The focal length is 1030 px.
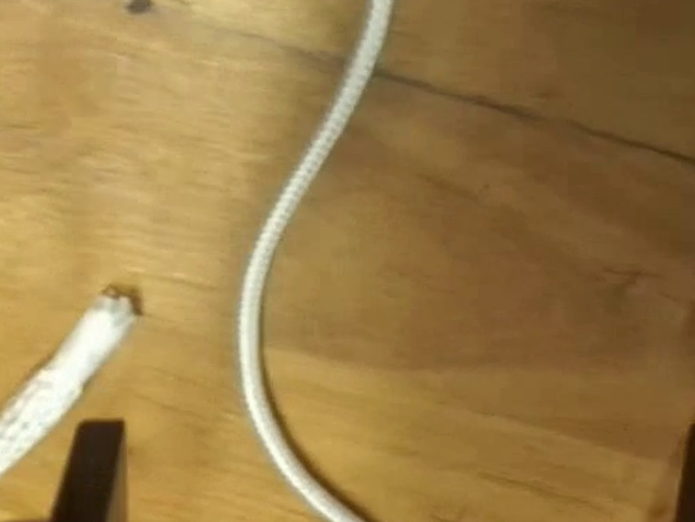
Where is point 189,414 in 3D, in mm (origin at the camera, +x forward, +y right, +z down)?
(280, -43, 42)

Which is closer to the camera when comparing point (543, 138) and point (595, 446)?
point (543, 138)

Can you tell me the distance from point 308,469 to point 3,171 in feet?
0.376

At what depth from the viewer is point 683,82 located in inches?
9.65

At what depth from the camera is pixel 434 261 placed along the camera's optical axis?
0.859ft

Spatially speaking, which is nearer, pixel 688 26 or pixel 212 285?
pixel 688 26

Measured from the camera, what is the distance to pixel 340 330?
0.270m

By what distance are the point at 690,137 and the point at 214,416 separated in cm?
13.7

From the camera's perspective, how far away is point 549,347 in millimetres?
268

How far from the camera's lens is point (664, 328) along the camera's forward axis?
0.265 m

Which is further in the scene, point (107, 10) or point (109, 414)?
point (109, 414)

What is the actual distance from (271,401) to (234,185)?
0.061m

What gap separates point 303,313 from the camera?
0.881 feet

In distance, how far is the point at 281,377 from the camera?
0.903ft

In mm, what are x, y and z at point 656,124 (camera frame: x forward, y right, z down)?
(248, 69, -31)

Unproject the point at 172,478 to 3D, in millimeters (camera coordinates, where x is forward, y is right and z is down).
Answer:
(287, -50, 62)

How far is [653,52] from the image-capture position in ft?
0.798

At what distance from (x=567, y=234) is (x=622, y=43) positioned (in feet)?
0.149

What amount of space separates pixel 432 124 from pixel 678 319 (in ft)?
0.253

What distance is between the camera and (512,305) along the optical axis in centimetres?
26.5

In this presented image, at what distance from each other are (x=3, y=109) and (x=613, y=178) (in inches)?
5.87
